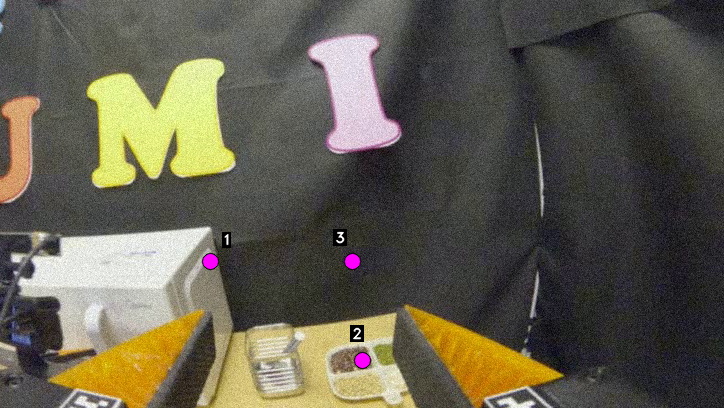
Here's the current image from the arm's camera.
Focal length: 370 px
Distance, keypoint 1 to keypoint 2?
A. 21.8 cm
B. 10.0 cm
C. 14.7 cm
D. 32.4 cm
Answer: D
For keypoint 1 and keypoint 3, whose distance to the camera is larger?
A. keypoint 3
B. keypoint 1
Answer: A
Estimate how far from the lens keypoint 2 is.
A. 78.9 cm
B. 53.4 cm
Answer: B
